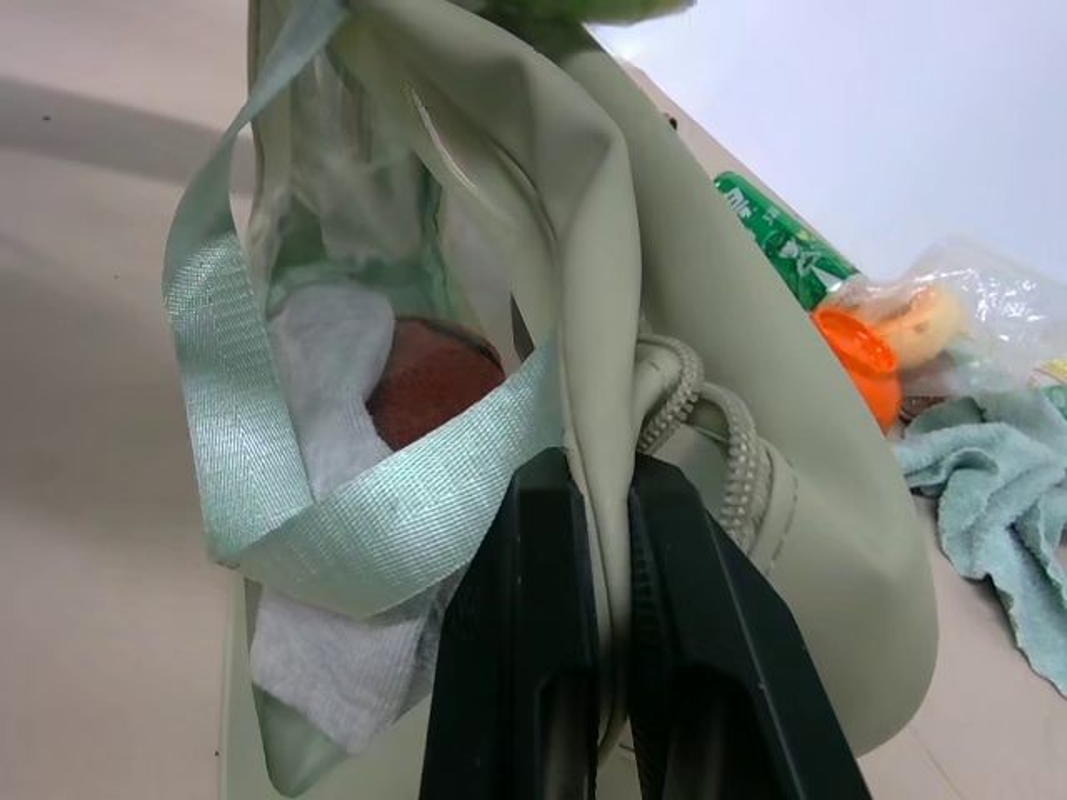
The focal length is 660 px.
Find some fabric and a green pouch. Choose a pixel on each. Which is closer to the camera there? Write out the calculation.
Fabric: at (987, 450), depth: about 39.0 cm
Green pouch: at (460, 162), depth: about 13.2 cm
Compare the depths: 13.2 < 39.0
Closer to the camera: green pouch
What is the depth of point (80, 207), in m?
0.279
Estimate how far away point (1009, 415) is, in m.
0.409
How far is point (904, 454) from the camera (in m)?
0.379
